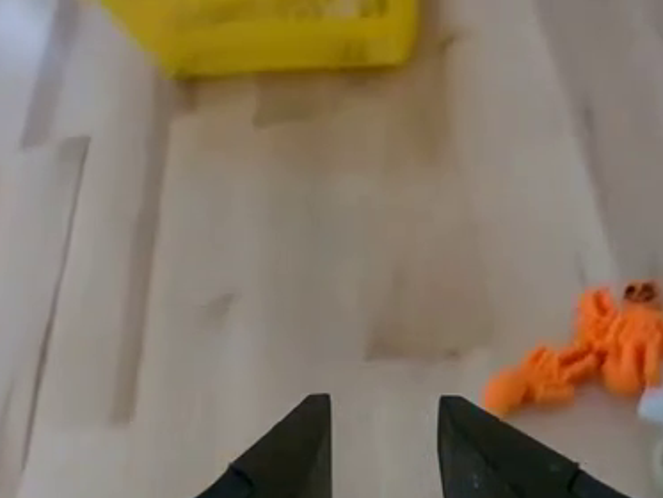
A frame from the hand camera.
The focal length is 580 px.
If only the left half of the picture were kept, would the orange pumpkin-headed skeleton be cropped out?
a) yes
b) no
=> a) yes
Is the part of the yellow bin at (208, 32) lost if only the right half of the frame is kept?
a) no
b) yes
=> b) yes
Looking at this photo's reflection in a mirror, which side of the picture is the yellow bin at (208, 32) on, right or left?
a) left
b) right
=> b) right
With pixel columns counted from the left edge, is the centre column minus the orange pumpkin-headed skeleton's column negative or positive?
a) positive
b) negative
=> b) negative
